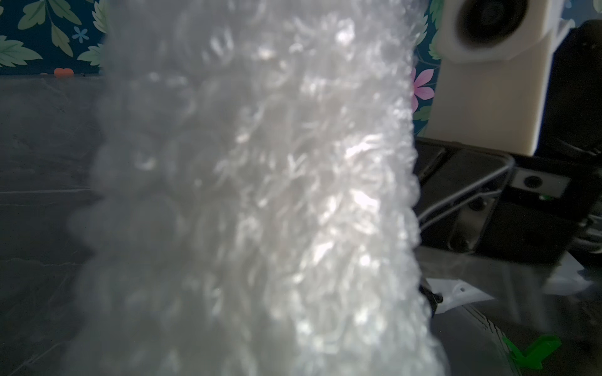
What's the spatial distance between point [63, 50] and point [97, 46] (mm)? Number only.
55
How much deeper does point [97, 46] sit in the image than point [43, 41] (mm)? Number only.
58
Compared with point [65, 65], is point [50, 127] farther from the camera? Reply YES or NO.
NO
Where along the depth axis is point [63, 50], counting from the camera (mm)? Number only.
399
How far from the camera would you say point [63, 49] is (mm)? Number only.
397
